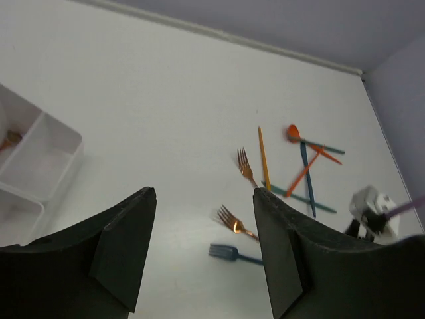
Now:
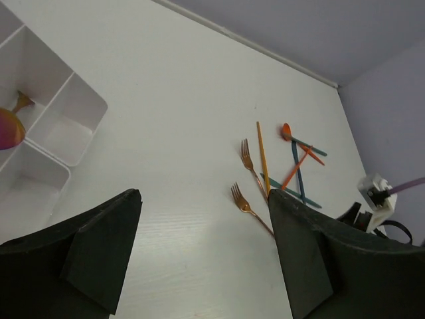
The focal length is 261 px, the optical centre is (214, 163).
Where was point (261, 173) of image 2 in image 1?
[263, 181]
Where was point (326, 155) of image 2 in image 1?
[343, 152]
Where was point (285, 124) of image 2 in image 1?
[292, 125]
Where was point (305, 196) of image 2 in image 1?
[315, 200]
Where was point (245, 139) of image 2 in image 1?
[242, 148]
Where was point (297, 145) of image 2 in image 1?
[307, 146]
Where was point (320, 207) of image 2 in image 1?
[334, 212]
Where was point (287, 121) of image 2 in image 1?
[295, 121]
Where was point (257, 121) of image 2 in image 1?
[258, 126]
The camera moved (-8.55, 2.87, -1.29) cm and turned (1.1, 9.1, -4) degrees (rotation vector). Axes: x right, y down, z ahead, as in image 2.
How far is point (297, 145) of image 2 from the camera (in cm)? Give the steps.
In image 1: (307, 146)
Lens distortion: small
Without the rotation = (307, 146) rotated by (-1.1, -9.1, 4) degrees = (263, 156)
Shift in x = 263 - 297 = -34 px
Pixels from centre = 263 - 214 = 49 px
Depth = (focal length * move right - pixels from centre * move ahead) / shift = (261 * (-8.55) - 49 * (-1.29)) / (-34) = (-2231.55 - (-63.21)) / (-34) = -2168.34 / (-34) = 63.8 cm
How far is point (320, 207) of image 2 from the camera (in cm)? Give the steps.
In image 1: (334, 212)
Lens distortion: small
Without the rotation = (334, 212) rotated by (-1.1, -9.1, 4) degrees = (284, 221)
Shift in x = 284 - 320 = -36 px
Pixels from centre = 284 - 214 = 70 px
Depth = (focal length * move right - pixels from centre * move ahead) / shift = (261 * (-8.55) - 70 * (-1.29)) / (-36) = (-2231.55 - (-90.3)) / (-36) = -2141.25 / (-36) = 59.5 cm
